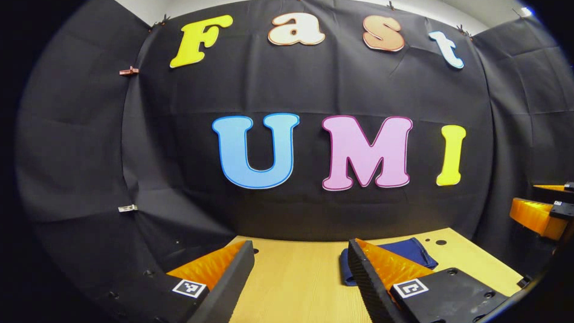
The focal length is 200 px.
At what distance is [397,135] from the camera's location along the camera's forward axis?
0.65 meters

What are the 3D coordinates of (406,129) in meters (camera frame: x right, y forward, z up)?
(0.465, 0.639, 0.141)

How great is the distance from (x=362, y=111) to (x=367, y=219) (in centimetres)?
50.5

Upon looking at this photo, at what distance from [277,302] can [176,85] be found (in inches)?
41.34

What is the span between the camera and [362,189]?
717 millimetres

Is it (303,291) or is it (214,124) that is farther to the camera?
(214,124)

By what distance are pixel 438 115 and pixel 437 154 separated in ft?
0.62

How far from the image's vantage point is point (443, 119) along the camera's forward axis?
0.60 m

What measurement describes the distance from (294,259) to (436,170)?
0.72m

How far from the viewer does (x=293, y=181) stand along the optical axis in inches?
29.67

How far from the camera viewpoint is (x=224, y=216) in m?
0.84

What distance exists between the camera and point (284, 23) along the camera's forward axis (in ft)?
2.13

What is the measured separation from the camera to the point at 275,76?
695 mm

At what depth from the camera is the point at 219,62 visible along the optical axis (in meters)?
0.70

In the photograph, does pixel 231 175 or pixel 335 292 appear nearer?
pixel 335 292

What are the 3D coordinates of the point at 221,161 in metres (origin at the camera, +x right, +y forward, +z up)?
(-0.271, 0.766, -0.003)
